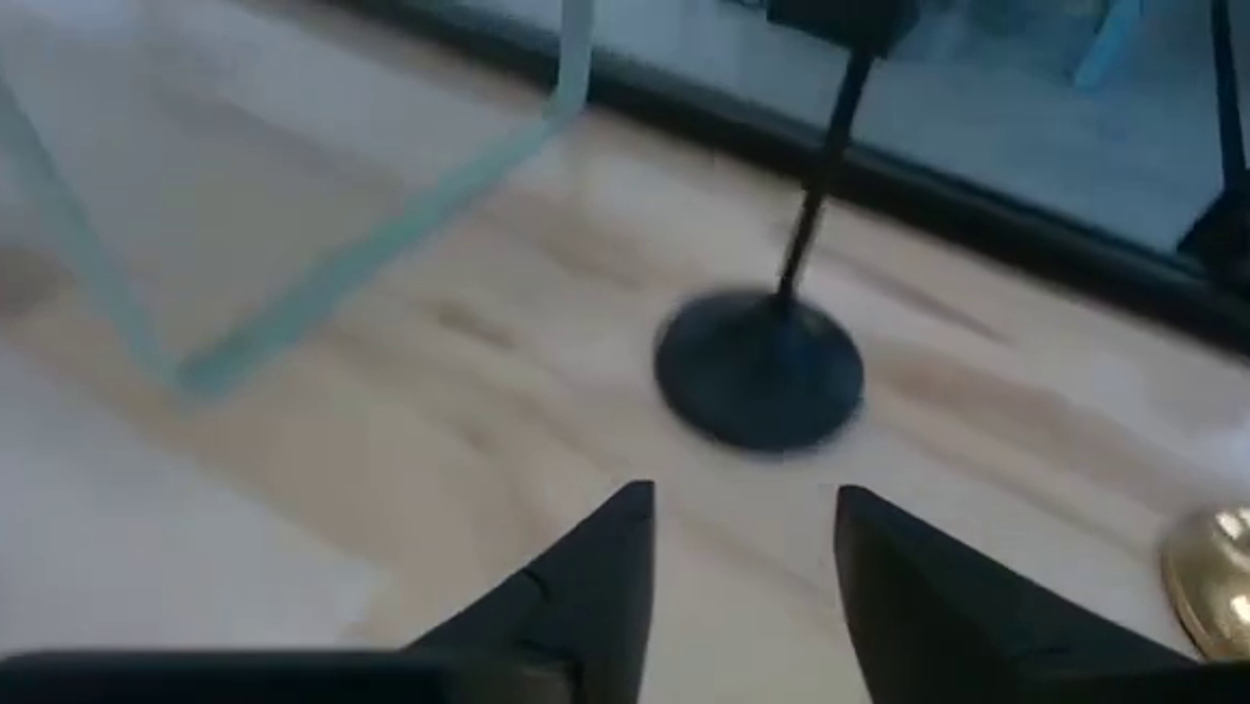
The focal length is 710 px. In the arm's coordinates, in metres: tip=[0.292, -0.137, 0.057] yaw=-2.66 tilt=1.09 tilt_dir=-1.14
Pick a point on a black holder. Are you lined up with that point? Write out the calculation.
Black holder: at (769, 355)
Where the gripper would land if lowered vertically: (695, 681)
Gap right in the picture ≈ 0.024 m
Gap up in the picture ≈ 0.095 m
Picture right, in the arm's axes = (cos(yaw), sin(yaw)) = (cos(-2.66), sin(-2.66)) = (-0.886, -0.463)
Picture up, in the arm's axes = (-sin(yaw), cos(yaw)) = (0.463, -0.886)
Move = gap right × picture right + gap up × picture up = 0.024 × (-0.886, -0.463) + 0.095 × (0.463, -0.886) = (0.023, -0.095) m
Target = tip + move = (0.292, -0.137) + (0.023, -0.095) = (0.315, -0.232) m
Length of the move = √(0.023² + (-0.095)²) = 0.098 m
Lined up (within 0.02 m)? 0.098 ≥ 0.02, so no
